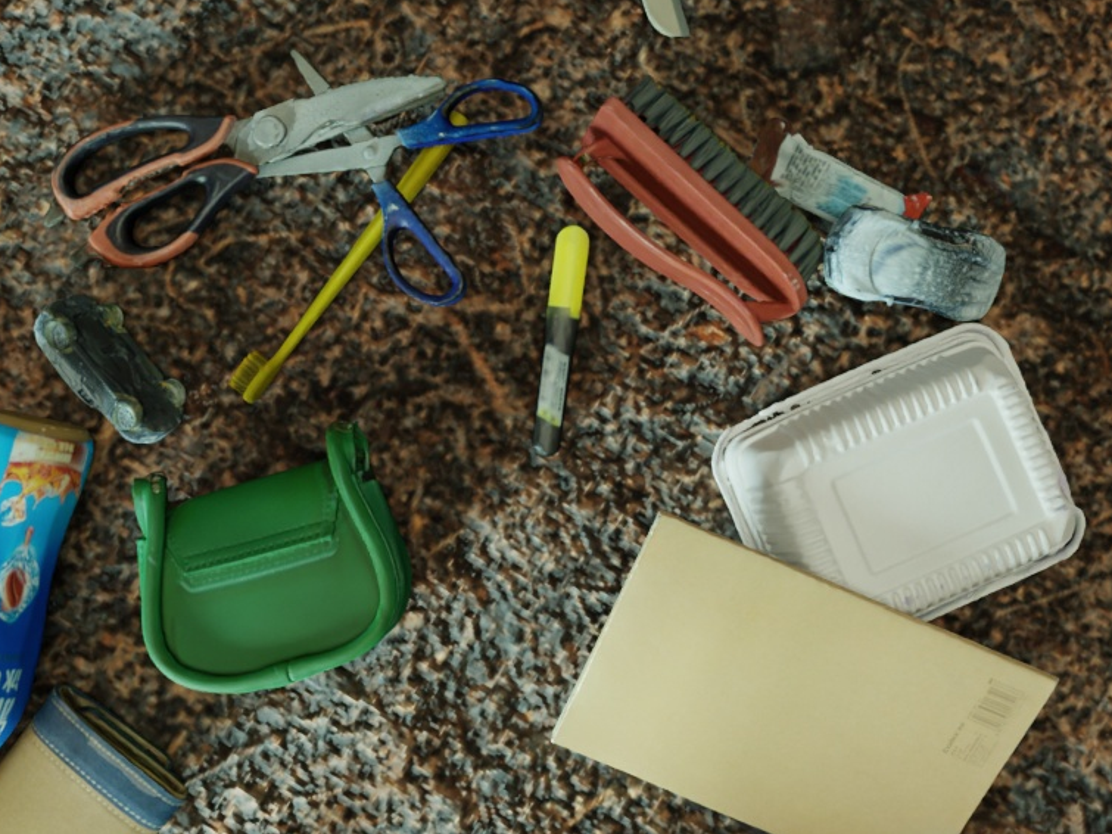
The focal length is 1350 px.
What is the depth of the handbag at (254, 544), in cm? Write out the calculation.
Opposite edges: (141, 621), (407, 549)
Real span parallel to the image plane ≈ 13.9 cm
Span in the image = √((407 - 141)² + (621 - 549)²) = 276 px
Depth = focal length · real span / span in the image = 1350 · 13.9 / 276 = 68.0 cm
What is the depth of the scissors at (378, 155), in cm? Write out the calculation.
Opposite edges: (294, 54), (455, 302)
Real span parallel to the image plane ≈ 15.5 cm
Span in the image = √((455 - 294)² + (302 - 54)²) = 296 px
Depth = focal length · real span / span in the image = 1350 · 15.5 / 296 = 70.7 cm
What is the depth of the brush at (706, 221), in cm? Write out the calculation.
Opposite edges: (592, 119), (801, 308)
Real span parallel to the image plane ≈ 14.6 cm
Span in the image = √((801 - 592)² + (308 - 119)²) = 282 px
Depth = focal length · real span / span in the image = 1350 · 14.6 / 282 = 69.9 cm
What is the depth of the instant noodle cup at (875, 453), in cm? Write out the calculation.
Opposite edges: (741, 540), (1036, 411)
Real span parallel to the image plane ≈ 16.7 cm
Span in the image = √((1036 - 741)² + (540 - 411)²) = 322 px
Depth = focal length · real span / span in the image = 1350 · 16.7 / 322 = 70.0 cm
